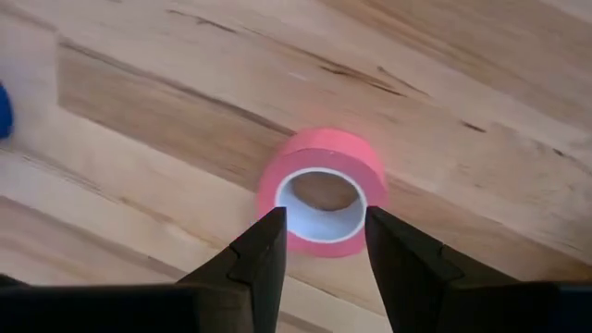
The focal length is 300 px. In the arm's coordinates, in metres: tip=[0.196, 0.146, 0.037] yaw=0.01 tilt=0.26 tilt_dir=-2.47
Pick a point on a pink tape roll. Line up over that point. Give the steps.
Pink tape roll: at (322, 192)
Where the gripper would land: (338, 183)
Error right in the picture: about -0.010 m
Error up in the picture: about -0.023 m
Picture right, in the arm's axes = (cos(yaw), sin(yaw)) = (cos(0.01), sin(0.01)) = (1.000, 0.010)
Picture up, in the arm's axes = (-sin(yaw), cos(yaw)) = (-0.010, 1.000)
Move = error right * picture right + error up * picture up = -0.010 * (1.000, 0.010) + (-0.023) * (-0.010, 1.000) = (-0.010, -0.023) m
New position = tip + move = (0.196, 0.146) + (-0.010, -0.023) = (0.186, 0.123) m
Length of the move = sqrt((-0.010)^2 + (-0.023)^2) = 0.025 m
Lined up before the move (within 0.02 m)? 0.025 >= 0.02, so no
